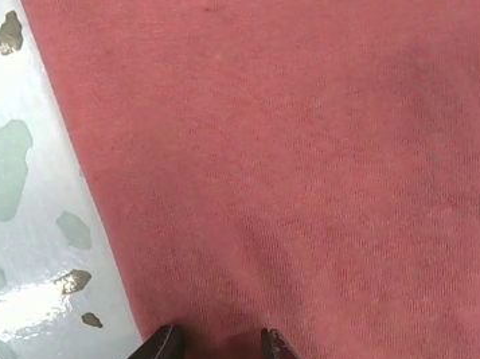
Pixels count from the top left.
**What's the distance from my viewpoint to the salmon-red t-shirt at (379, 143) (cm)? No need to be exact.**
15

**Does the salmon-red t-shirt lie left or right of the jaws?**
right

